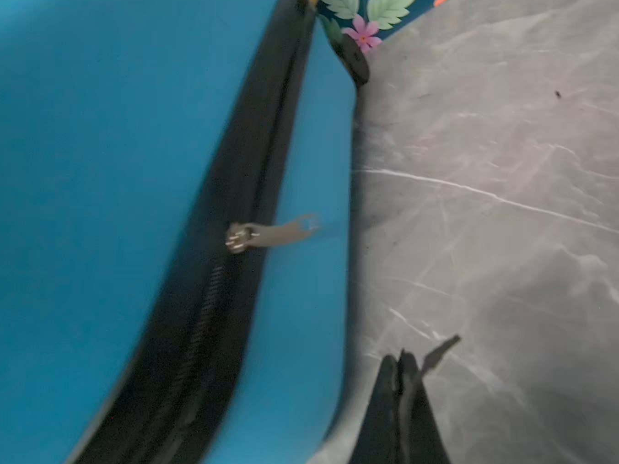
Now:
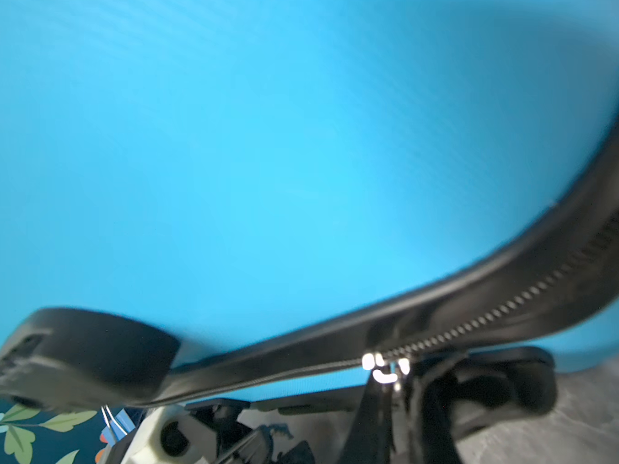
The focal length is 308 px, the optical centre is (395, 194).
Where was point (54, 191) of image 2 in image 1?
out of view
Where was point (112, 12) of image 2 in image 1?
out of view
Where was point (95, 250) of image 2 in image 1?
out of view
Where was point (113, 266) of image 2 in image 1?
out of view
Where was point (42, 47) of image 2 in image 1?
out of view
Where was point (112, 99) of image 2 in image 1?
out of view
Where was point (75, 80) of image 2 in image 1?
out of view
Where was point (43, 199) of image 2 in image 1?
out of view
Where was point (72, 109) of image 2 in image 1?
out of view
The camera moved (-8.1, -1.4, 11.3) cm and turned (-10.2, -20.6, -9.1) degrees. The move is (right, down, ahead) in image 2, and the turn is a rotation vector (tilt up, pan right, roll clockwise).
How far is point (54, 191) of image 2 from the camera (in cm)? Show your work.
Same point in image 1: out of view, so can't triangulate
Depth ≈ 4.8 cm
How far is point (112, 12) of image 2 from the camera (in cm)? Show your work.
Same point in image 1: out of view, so can't triangulate
Depth ≈ 3.7 cm
